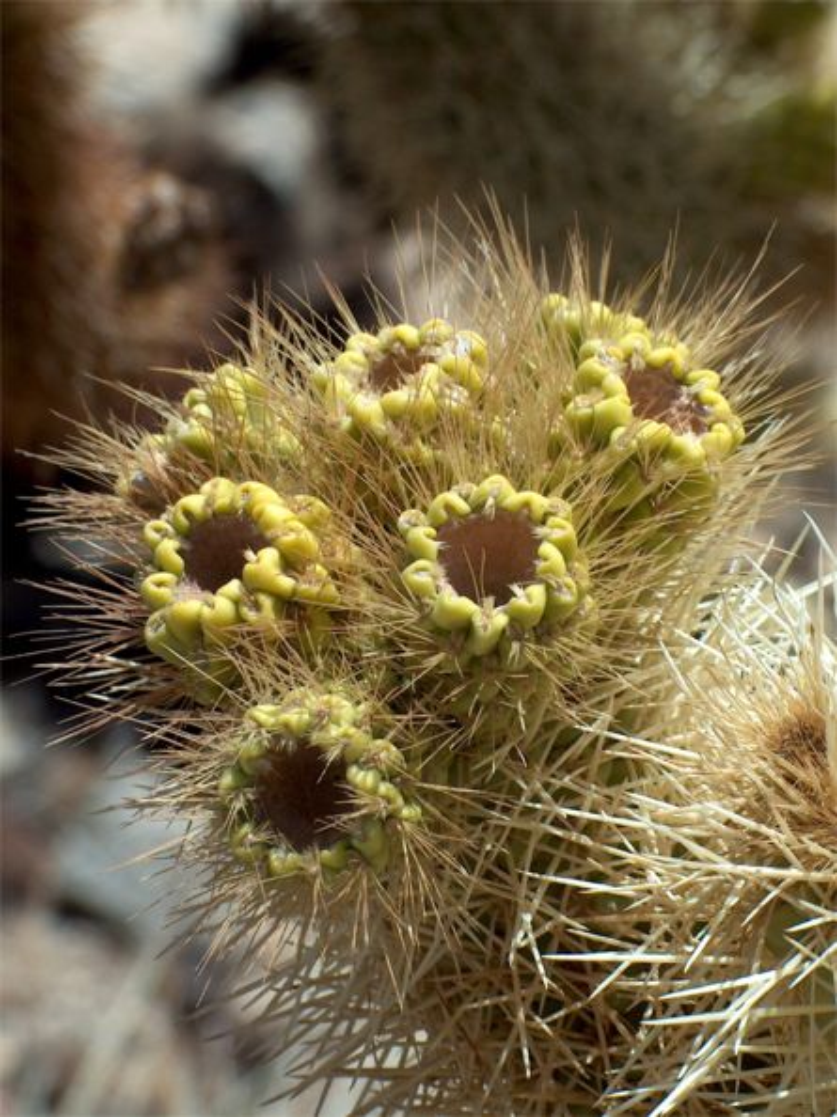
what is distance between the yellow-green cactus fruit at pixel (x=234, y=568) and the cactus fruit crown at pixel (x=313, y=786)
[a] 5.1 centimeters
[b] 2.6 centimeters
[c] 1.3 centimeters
b

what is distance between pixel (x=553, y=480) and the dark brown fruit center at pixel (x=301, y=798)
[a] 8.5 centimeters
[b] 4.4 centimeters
b

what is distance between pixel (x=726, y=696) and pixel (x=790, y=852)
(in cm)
2.2 centimeters.

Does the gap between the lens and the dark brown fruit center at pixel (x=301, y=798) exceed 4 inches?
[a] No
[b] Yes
b

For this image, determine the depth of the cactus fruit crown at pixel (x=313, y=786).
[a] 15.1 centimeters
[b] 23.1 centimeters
b

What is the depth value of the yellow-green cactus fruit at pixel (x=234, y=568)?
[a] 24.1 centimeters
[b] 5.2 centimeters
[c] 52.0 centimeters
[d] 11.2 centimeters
a

